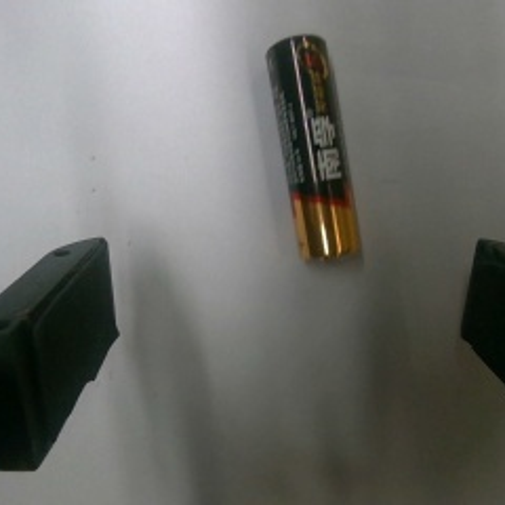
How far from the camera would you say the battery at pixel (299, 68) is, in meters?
Approx. 0.099 m
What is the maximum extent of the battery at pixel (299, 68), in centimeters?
Approx. 4.9 cm
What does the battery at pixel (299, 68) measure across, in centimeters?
Approx. 1.4 cm
